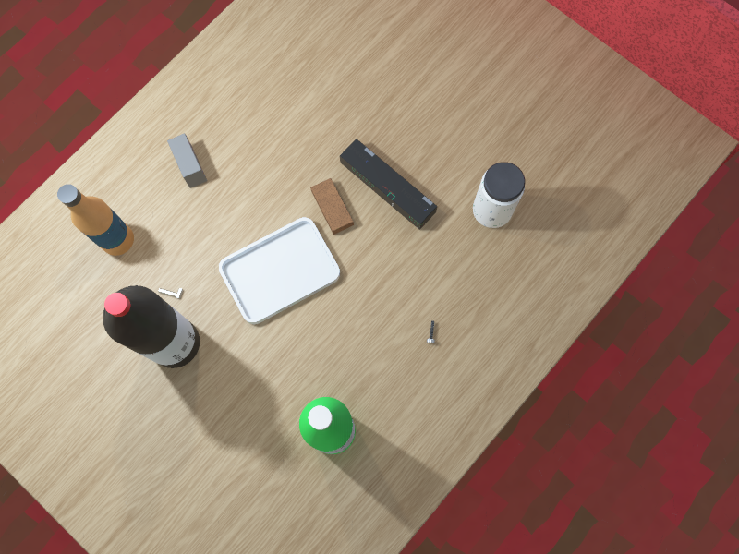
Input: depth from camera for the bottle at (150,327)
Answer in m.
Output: 1.10
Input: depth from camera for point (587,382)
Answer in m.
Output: 2.13
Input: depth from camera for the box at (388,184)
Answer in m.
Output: 1.38
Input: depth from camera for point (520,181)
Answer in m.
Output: 1.26
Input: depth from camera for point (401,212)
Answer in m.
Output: 1.39
